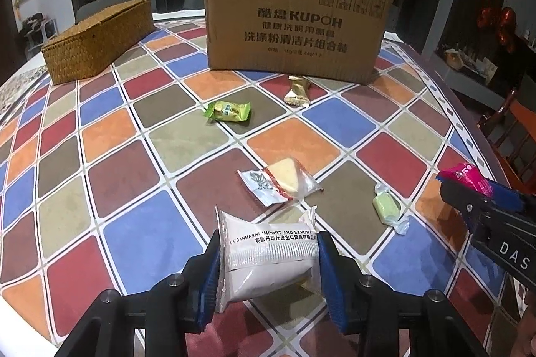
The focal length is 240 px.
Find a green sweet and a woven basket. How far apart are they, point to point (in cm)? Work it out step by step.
Green sweet: pixel (228, 111), depth ≈ 22.6 cm
Woven basket: pixel (98, 40), depth ≈ 27.9 cm
Difference in the image plane ≈ 31.5 cm
Depth difference = 27.9 - 22.6 = 5.3 cm
Straight-line distance = sqrt(difference in the image plane^2 + depth difference^2) = sqrt(31.5^2 + 5.3^2) = 31.9 cm
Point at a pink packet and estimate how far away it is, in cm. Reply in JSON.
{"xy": [466, 177], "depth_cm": 13.3}
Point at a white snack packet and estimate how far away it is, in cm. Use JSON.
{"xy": [268, 257], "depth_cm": 9.4}
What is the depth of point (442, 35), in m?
1.596
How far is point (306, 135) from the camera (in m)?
0.231
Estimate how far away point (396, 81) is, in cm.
33.7
